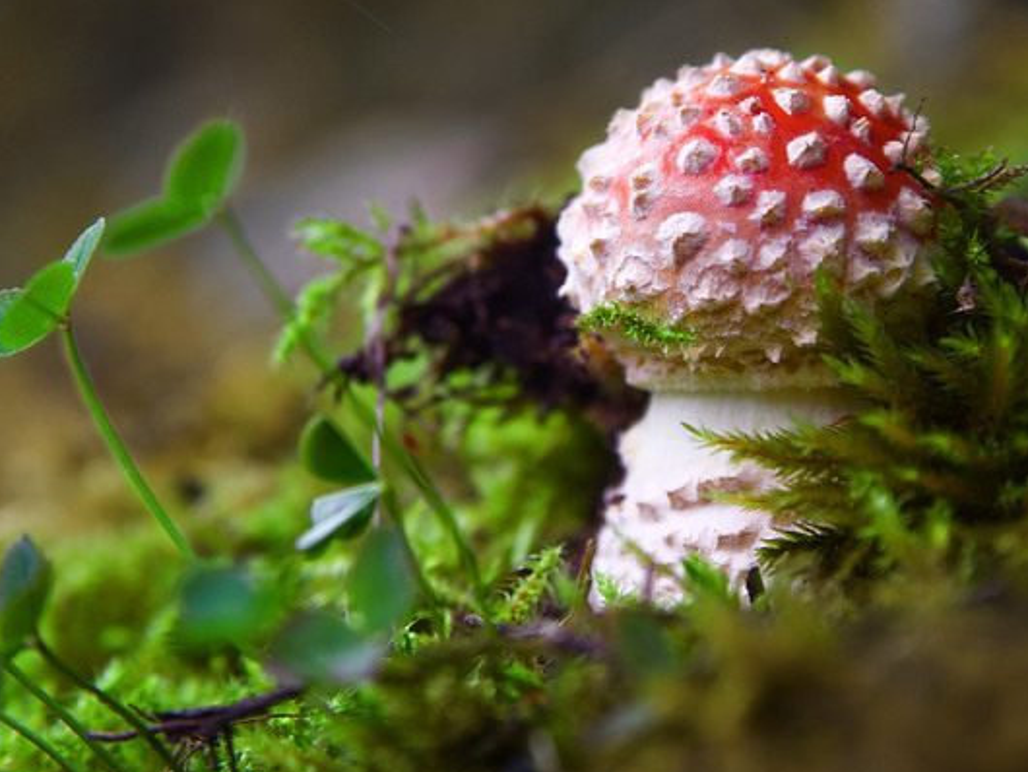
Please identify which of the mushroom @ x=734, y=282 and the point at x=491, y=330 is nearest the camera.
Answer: mushroom @ x=734, y=282
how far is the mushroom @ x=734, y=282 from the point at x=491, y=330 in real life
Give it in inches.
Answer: 2.2
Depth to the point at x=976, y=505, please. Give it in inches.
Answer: 5.1
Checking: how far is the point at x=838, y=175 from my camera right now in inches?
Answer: 5.7
